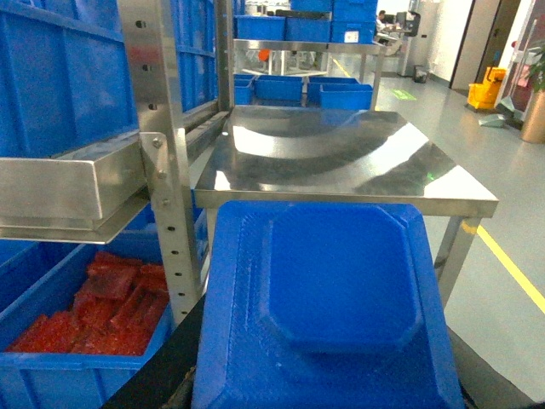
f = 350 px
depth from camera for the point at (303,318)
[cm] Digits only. 6.1
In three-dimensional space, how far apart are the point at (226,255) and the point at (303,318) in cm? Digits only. 1.9
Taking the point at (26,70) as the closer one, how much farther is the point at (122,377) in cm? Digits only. 23.9
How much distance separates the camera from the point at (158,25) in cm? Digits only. 41.3
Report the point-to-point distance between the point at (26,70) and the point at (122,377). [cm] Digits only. 52.2
